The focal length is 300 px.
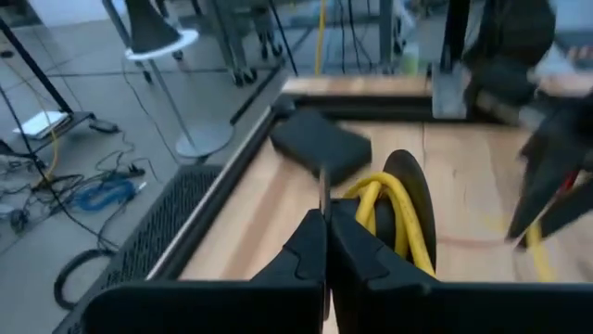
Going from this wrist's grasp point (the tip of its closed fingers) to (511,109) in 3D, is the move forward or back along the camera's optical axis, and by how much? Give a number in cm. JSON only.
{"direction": "forward", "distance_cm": 12.3}

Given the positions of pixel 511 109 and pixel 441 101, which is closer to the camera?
pixel 511 109

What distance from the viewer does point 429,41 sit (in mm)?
2540

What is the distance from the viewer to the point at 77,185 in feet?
6.102

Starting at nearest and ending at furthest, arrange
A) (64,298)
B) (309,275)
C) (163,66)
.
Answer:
(309,275), (64,298), (163,66)

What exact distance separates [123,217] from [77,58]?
3418mm

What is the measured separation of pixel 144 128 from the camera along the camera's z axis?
7.521ft

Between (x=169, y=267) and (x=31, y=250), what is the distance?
169.5 cm

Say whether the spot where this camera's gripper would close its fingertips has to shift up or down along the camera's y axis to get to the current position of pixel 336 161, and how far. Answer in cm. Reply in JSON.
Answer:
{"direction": "up", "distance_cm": 3.0}

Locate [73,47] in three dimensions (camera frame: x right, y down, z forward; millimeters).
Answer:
(-3213, -1740, 4236)

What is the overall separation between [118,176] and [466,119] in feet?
6.402

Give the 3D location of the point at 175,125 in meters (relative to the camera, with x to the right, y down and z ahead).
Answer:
(-0.925, -0.331, 2.245)

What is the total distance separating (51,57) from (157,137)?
327.6 centimetres

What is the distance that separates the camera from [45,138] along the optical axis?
216.2cm

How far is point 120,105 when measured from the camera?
8.886ft

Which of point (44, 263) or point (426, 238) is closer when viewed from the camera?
point (426, 238)

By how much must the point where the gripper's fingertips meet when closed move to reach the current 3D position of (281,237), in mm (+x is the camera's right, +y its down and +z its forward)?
(-33, 68, 275)

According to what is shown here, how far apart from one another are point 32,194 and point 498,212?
2.456m

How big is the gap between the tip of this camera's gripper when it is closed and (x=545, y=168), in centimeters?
18.7

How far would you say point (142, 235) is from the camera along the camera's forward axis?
2.122 ft

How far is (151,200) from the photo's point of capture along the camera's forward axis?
1636mm

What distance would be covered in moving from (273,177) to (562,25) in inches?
118.48

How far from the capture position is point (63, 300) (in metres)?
1.245

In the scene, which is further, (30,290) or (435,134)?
(30,290)

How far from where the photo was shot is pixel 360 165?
43.8cm

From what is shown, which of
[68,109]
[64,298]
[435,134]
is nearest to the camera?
[435,134]

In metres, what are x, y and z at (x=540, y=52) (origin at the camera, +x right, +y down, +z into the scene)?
(0.310, -0.151, 0.381)
